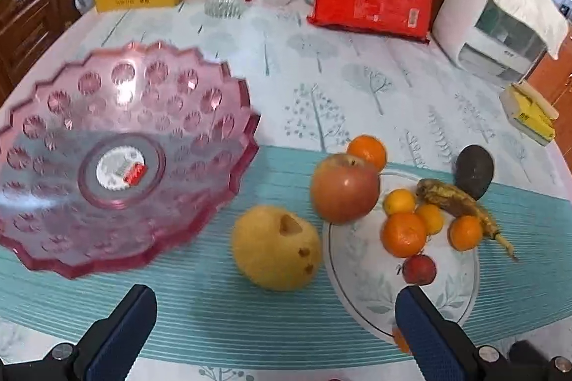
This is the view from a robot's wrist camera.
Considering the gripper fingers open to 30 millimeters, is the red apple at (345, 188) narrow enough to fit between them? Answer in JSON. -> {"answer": false}
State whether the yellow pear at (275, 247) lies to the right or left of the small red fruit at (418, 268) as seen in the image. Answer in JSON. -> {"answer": "left"}
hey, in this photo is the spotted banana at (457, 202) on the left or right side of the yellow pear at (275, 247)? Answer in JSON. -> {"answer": "right"}
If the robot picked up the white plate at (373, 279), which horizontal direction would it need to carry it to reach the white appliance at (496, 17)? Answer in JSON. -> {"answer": "right"}
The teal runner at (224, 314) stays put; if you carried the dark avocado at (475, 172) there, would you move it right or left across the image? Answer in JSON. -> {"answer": "left"}
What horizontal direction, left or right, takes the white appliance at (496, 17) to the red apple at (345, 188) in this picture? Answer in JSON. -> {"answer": "left"}
